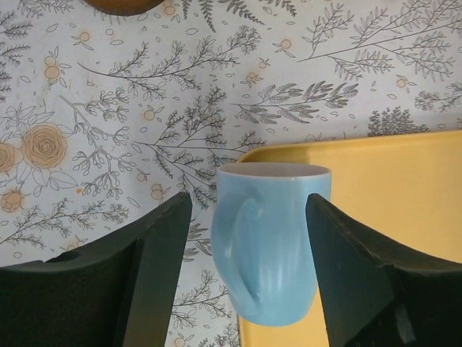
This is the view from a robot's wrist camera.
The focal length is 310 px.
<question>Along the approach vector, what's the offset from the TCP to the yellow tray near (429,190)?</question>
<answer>Roughly 0.07 meters</answer>
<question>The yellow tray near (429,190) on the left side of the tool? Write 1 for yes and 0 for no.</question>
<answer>0</answer>
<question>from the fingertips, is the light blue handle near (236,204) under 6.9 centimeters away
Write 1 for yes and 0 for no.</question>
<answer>1</answer>
